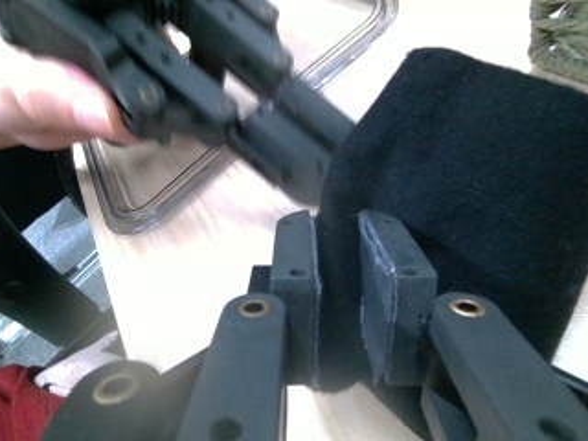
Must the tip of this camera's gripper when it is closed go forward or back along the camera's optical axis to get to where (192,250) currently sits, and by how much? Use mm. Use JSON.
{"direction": "forward", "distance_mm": 72}

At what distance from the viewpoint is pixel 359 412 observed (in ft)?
0.379

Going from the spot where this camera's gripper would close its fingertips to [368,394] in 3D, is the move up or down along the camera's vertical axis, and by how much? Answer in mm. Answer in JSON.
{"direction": "down", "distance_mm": 45}

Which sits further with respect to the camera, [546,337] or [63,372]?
[63,372]

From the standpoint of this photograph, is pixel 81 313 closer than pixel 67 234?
Yes

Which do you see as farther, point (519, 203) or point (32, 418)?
point (32, 418)

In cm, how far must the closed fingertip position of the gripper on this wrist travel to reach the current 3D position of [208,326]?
7.2

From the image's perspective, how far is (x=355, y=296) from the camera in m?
0.087

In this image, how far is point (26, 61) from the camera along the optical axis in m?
0.132

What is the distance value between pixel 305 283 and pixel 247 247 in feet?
0.344

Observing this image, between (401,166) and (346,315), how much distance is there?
3.5 cm

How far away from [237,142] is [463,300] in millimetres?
87

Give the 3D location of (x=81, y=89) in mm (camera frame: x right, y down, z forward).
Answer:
(-64, -40, 121)

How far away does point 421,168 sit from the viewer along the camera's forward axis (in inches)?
3.33

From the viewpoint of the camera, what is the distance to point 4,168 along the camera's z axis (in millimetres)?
1282

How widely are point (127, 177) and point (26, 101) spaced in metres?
0.105

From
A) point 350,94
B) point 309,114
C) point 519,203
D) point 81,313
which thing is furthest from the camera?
point 81,313

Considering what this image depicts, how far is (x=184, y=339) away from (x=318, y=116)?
100mm

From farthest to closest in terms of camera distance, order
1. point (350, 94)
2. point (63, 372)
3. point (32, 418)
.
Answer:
point (63, 372) > point (32, 418) > point (350, 94)

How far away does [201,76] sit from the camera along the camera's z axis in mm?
124

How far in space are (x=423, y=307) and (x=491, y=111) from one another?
0.042 metres

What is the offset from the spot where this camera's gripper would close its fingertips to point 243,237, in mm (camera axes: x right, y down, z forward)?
(-33, 2, 62)

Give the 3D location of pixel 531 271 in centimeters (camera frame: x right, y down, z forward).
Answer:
(4.5, 1.0, 7.4)

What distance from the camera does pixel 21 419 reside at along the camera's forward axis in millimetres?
221

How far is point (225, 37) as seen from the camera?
5.78 inches

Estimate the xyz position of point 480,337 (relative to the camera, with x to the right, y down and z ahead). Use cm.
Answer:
(2.8, 1.7, 5.9)

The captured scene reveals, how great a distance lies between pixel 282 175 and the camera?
0.435 feet
